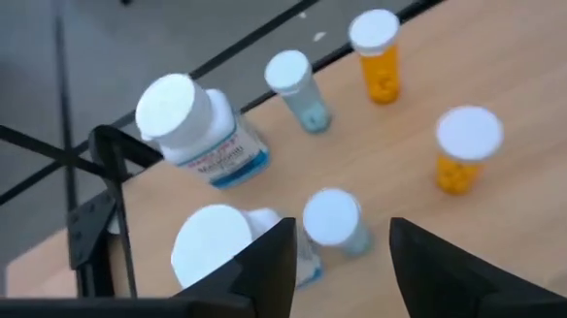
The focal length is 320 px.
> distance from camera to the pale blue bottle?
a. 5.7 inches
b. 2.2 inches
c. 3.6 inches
a
